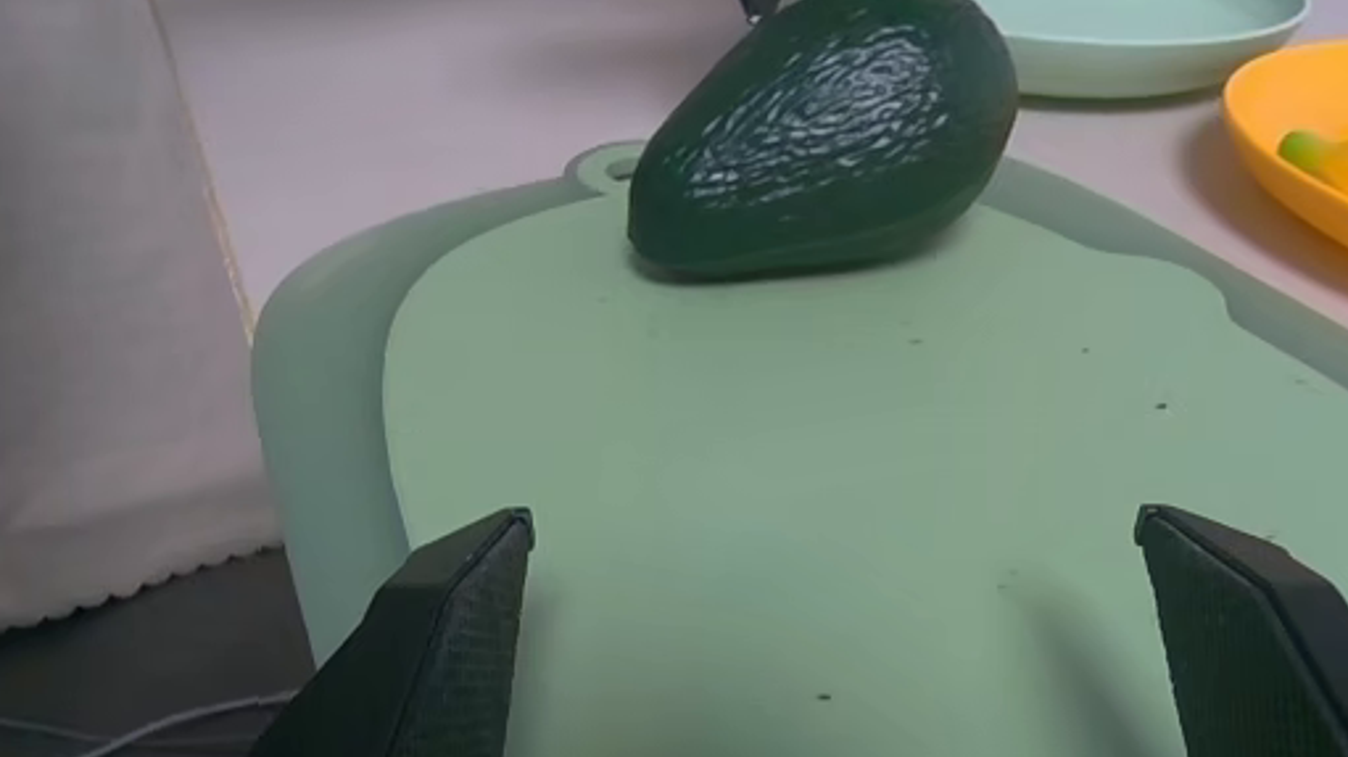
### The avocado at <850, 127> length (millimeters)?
87

